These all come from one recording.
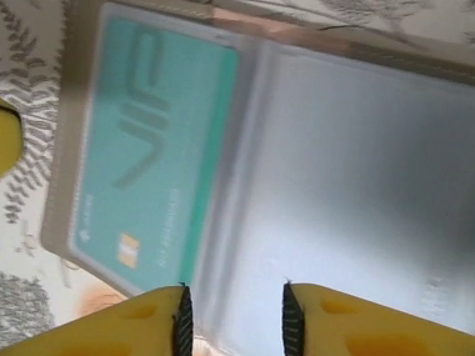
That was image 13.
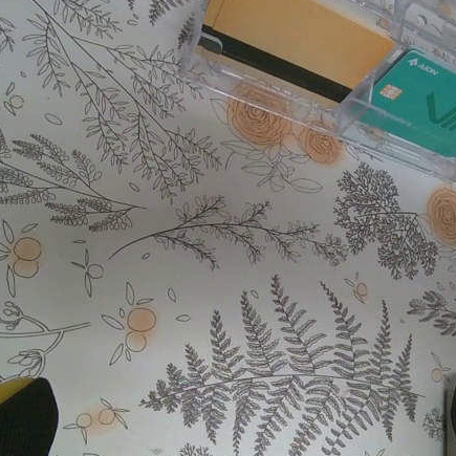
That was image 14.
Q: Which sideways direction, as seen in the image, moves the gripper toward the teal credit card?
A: right
